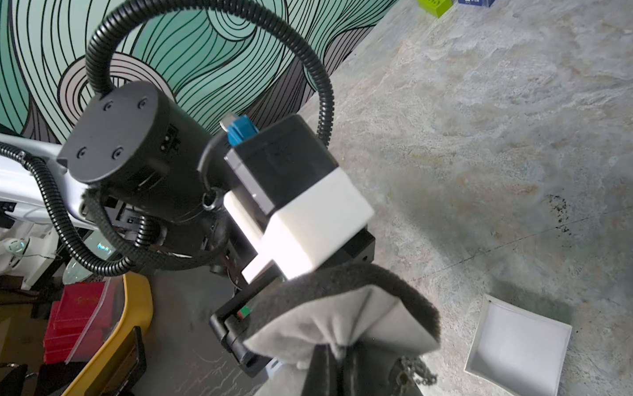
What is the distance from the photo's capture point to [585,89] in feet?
1.09

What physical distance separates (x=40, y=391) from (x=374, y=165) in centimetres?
73.5

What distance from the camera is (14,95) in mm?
492

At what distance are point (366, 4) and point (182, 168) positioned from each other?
2.065ft

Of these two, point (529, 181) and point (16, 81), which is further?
point (16, 81)

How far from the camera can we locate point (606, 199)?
0.934 feet

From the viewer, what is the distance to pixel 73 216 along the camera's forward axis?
23.2 cm

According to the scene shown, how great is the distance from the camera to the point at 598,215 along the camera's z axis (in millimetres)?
284

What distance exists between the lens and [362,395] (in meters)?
0.07

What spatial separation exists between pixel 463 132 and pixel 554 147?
108mm

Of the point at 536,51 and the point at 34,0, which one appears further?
the point at 34,0

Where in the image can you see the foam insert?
[341, 308]

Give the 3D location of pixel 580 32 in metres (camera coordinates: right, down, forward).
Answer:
(0.349, -0.204, 0.363)

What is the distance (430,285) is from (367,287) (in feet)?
1.00

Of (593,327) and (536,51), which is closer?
(593,327)

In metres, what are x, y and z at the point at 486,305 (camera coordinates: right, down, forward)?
(0.184, 0.107, 0.311)

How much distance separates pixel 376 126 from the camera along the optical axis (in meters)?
0.50

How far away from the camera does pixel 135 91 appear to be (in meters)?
0.16
